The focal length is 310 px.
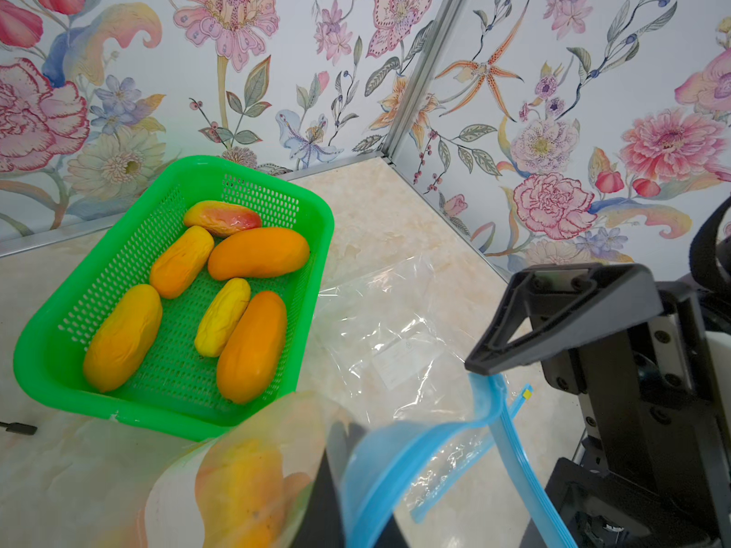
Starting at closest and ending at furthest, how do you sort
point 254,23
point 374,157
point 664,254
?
point 254,23
point 664,254
point 374,157

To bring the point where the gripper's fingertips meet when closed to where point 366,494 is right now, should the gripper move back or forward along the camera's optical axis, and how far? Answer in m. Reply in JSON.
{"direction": "back", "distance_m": 0.028}

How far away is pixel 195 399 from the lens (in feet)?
1.212

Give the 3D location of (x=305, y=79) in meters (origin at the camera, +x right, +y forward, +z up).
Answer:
(-0.114, 0.568, 0.344)

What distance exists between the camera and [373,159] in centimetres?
83.2

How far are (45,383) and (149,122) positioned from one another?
0.350 metres

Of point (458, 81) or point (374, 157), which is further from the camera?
point (374, 157)

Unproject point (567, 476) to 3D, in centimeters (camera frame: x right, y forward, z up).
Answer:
(11.9, 19.2, -11.3)

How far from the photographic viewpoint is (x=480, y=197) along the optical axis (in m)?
0.791

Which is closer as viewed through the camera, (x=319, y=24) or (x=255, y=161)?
(x=319, y=24)

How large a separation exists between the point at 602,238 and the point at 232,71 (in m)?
0.744

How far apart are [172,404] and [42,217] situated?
0.340m

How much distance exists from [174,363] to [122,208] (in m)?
0.294

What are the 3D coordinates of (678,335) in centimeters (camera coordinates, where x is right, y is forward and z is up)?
(13.5, 14.1, -2.5)

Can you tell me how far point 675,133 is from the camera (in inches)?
20.67

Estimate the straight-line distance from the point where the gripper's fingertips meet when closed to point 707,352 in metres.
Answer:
0.159

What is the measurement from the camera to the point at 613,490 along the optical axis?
0.176 m

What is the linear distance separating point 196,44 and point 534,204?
2.297ft

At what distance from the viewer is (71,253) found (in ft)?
1.374

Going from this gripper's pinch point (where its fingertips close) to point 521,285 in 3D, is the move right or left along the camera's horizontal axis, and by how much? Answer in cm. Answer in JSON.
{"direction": "right", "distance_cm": 8.6}

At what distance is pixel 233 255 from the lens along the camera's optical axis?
44.5 centimetres

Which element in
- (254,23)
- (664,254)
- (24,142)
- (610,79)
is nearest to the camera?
(24,142)

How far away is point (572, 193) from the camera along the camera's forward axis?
0.653 meters

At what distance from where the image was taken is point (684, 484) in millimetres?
148

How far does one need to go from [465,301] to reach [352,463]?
0.607m

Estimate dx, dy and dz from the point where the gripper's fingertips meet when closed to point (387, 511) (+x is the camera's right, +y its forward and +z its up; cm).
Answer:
(0.9, -3.2, 0.3)

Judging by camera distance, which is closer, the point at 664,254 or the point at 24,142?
the point at 24,142
